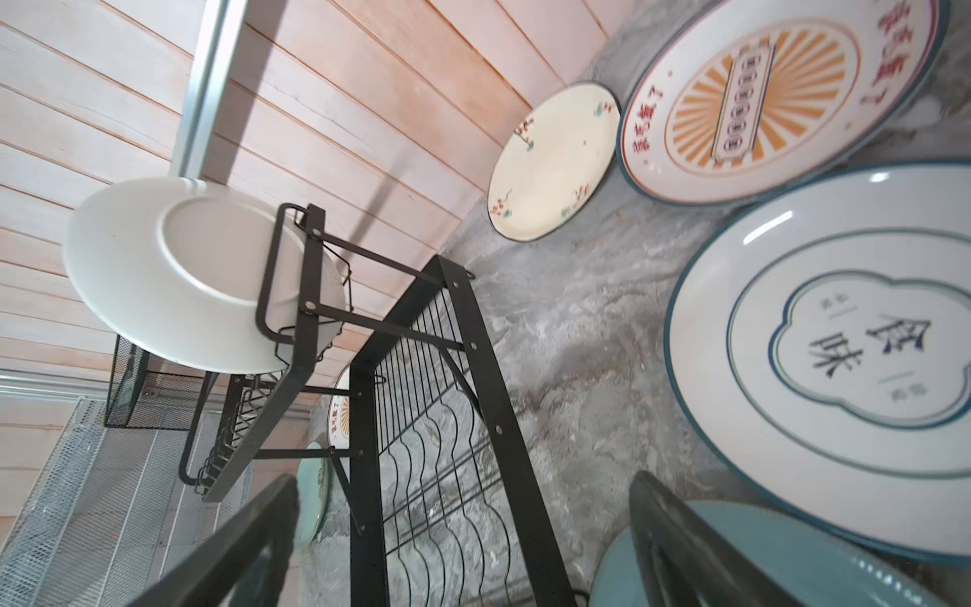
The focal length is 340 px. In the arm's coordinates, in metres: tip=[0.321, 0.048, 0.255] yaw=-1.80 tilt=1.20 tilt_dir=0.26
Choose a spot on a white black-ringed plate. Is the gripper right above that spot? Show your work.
White black-ringed plate: pixel (841, 357)
Where the gripper would land: (733, 492)
Error right in the image ≈ 0.079 m
Error up in the image ≈ 0.067 m
Image right, in the arm's axes = (cos(yaw), sin(yaw)) = (cos(-1.80), sin(-1.80)) = (-0.227, -0.974)
Image up, in the arm's axes = (-sin(yaw), cos(yaw)) = (0.974, -0.227)
Move = error right · image right + error up · image up = 0.079 · (-0.227, -0.974) + 0.067 · (0.974, -0.227) = (0.047, -0.092) m
Goal = tip + move = (0.321, 0.048) + (0.047, -0.092) = (0.368, -0.044) m
Length of the move = √(0.047² + (-0.092)²) = 0.103 m
Lined up (within 0.02 m)? 0.103 ≥ 0.02, so no
